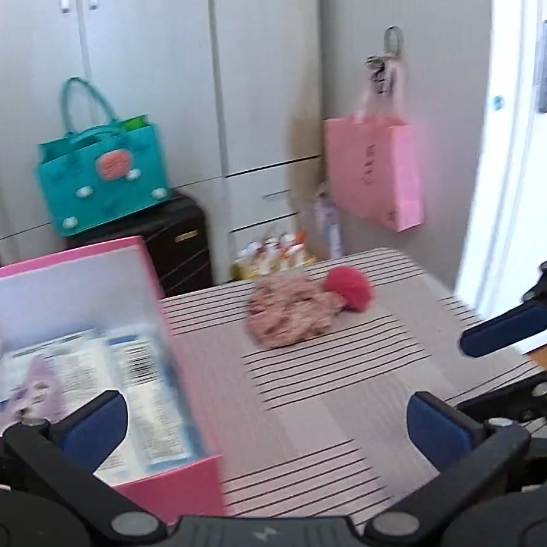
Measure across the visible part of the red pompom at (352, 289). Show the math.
True size ≈ 6.0 cm
Edges: (331, 269), (369, 305)
Apparent size = √((369 - 331)² + (305 - 269)²) = 52 px
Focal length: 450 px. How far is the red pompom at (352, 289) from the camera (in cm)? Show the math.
Distance = focal length × true size / apparent size = 450 × 6.0 / 52 = 51.9 cm
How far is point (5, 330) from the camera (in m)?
0.43
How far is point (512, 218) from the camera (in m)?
0.95
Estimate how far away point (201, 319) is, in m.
0.51
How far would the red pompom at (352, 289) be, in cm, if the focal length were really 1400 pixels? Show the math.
Distance = focal length × true size / apparent size = 1400 × 6.0 / 52 = 161.5 cm
